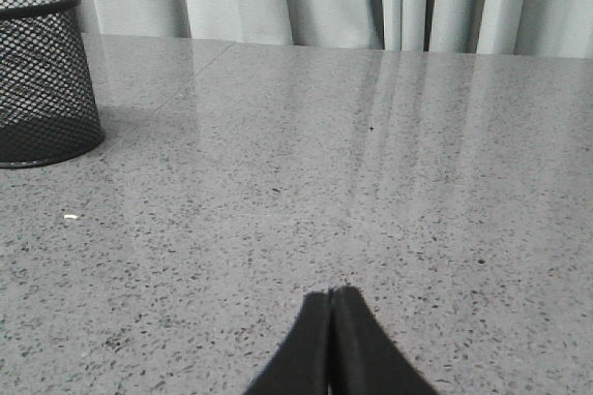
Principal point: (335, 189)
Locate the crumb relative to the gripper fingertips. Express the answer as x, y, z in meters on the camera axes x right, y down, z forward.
(-0.144, -0.017, 0.161)
